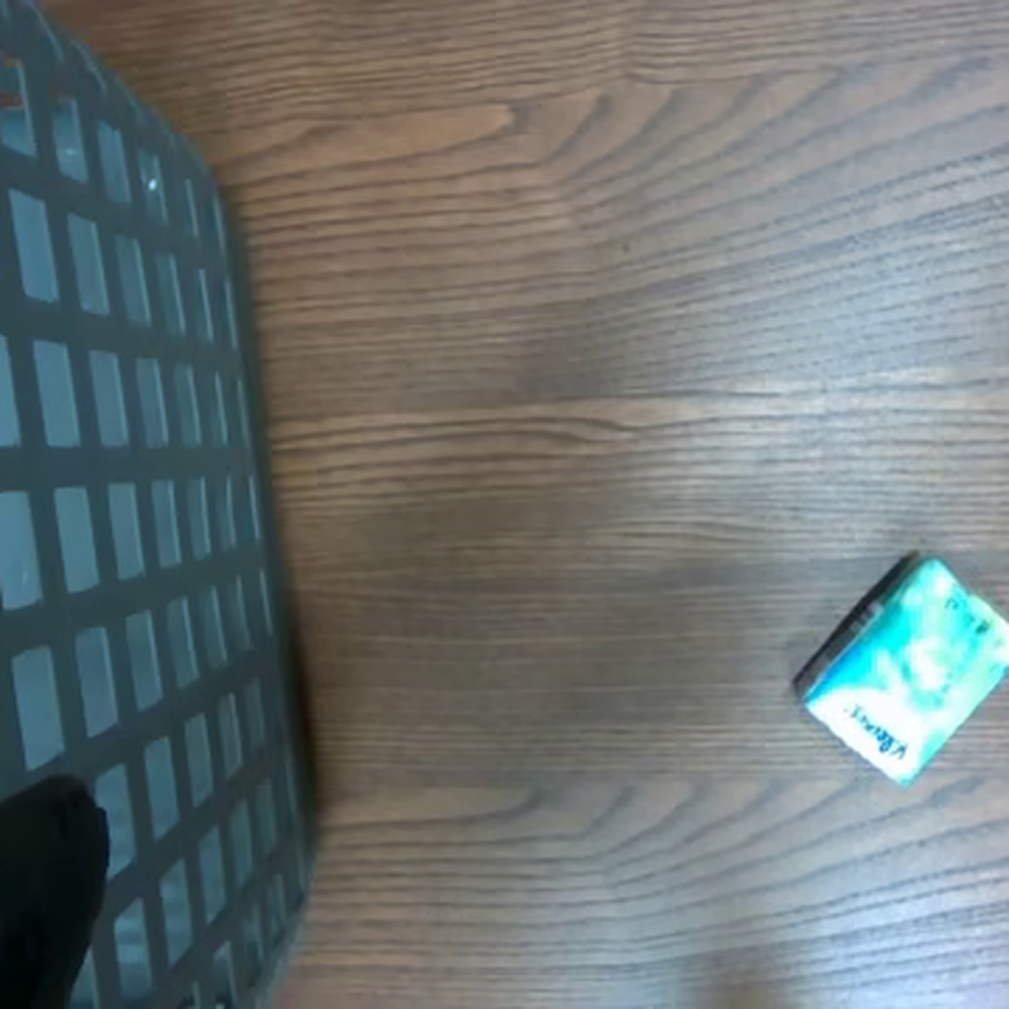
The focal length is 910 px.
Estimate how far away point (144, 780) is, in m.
0.090
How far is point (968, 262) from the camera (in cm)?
35.0
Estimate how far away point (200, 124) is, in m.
0.379
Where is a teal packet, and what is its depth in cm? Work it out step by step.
Pixel: (926, 646)
Endpoints: (845, 739), (970, 596)
Size in the image = sqrt((970 - 845)**2 + (739 - 596)**2) = 190 px
Physical size ~ 7.0 cm
Depth = focal length * physical size / size in the image = 910 * 7.0 / 190 = 33.5 cm
